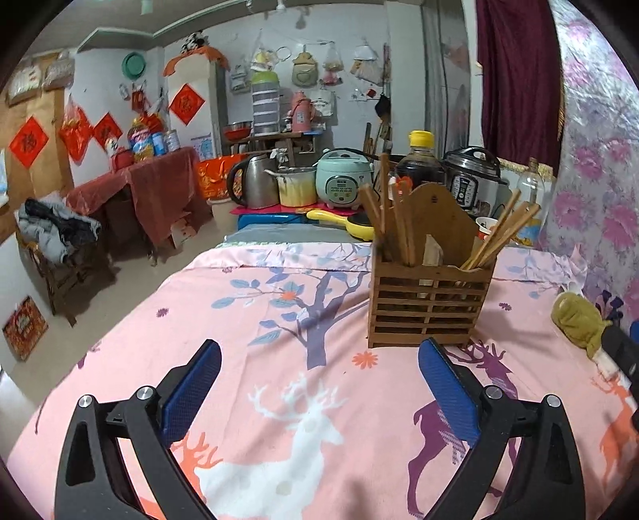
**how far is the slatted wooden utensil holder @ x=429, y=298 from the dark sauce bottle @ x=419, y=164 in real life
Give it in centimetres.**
17.6 cm

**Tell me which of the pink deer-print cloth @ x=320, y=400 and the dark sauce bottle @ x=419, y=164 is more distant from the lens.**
The dark sauce bottle

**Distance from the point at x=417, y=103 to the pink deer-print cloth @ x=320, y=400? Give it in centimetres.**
232.0 cm

